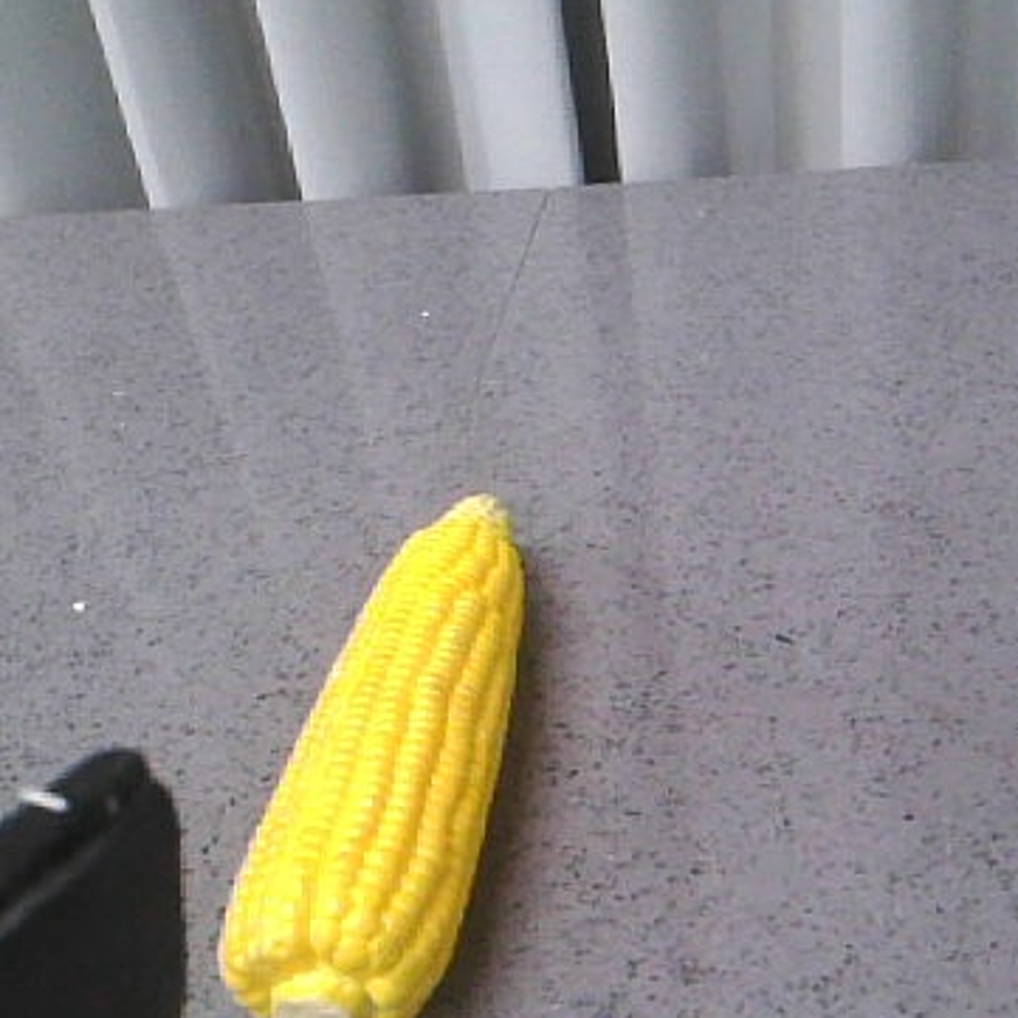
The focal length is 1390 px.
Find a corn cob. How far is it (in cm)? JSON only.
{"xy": [362, 858], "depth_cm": 30.2}
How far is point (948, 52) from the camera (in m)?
0.696
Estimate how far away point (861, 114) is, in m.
0.705
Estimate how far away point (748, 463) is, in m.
0.494
